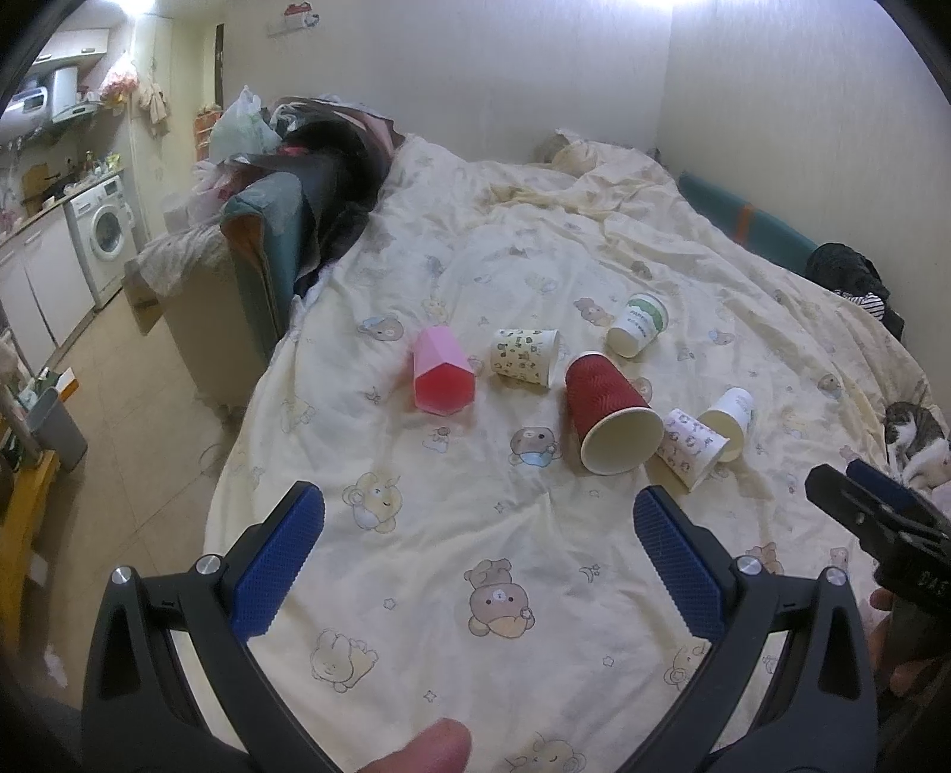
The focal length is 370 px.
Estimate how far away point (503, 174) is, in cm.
114.8
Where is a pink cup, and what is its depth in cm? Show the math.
Position in the image: (444, 379)
Edge pixels: (413, 370), (472, 370)
Span in the image = 472 − 413 = 59 px
Real span ≈ 5.8 cm
Depth = focal length × real span / span in the image = 370 × 5.8 / 59 = 36.4 cm
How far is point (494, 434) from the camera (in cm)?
37.0
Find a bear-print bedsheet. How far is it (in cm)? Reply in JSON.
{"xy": [480, 581], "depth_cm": 25.7}
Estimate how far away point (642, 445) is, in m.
0.34
